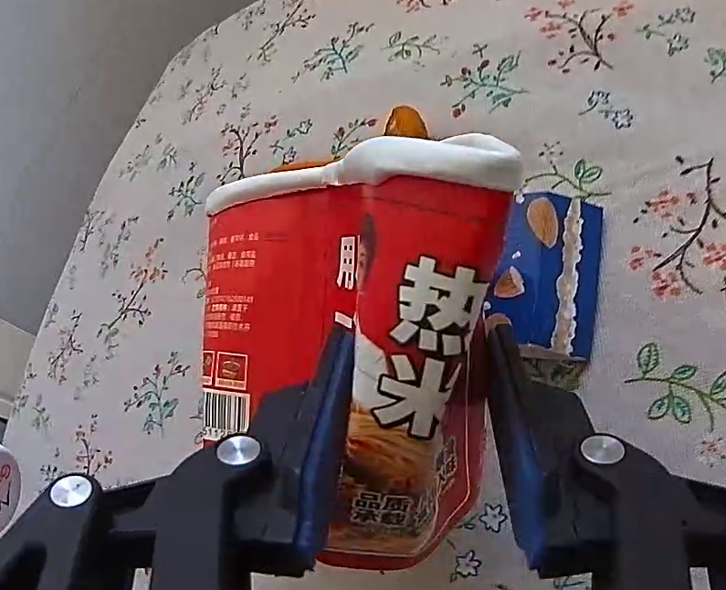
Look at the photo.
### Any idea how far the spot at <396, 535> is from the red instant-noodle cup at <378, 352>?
3.9 cm

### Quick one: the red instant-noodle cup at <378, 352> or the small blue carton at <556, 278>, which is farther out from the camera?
the small blue carton

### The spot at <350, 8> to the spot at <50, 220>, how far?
42.1 cm

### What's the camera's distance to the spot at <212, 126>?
35.5 cm

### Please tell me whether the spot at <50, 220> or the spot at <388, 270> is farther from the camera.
the spot at <50, 220>

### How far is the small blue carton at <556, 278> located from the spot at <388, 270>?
10.3 cm

